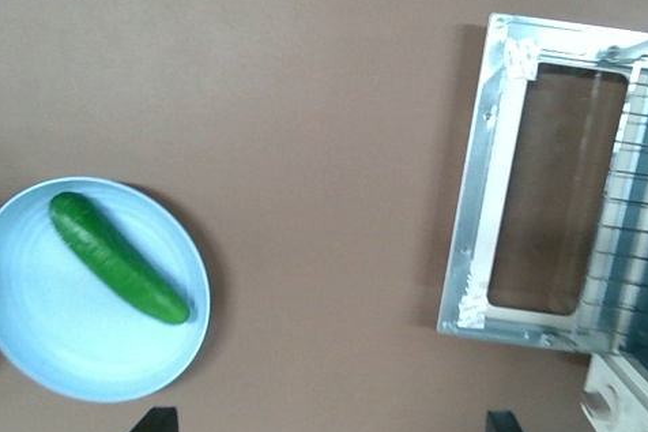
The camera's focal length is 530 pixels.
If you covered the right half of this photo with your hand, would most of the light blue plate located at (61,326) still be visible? yes
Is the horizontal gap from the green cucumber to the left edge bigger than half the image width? no
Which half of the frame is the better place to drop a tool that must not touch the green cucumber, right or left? right
